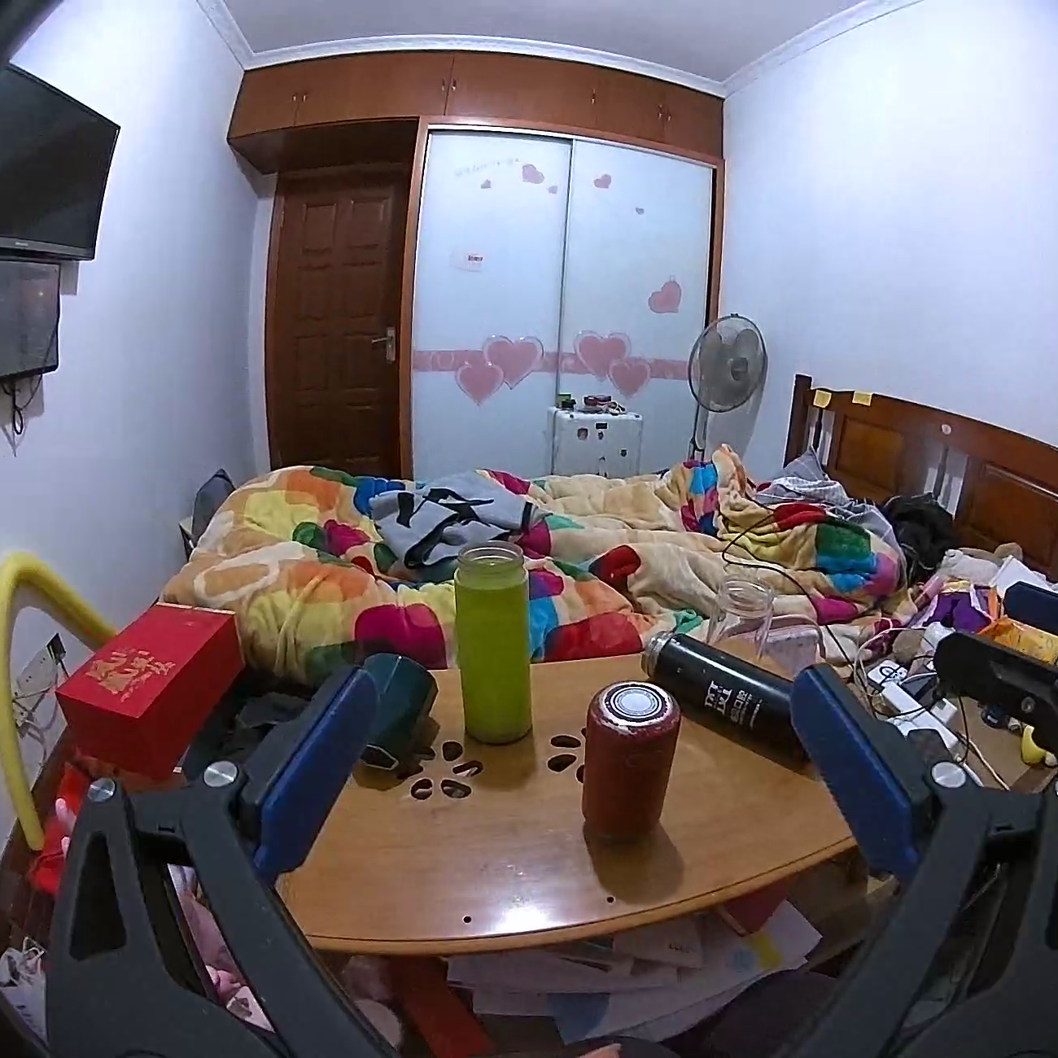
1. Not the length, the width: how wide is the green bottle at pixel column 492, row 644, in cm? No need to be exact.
~6 cm
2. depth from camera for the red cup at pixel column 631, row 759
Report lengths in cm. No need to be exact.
~29 cm
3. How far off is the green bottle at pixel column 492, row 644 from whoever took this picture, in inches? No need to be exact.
~16 in
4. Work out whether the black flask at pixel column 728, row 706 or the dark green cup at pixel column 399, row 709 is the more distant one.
the black flask
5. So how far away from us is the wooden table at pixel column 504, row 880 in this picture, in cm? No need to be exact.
~29 cm
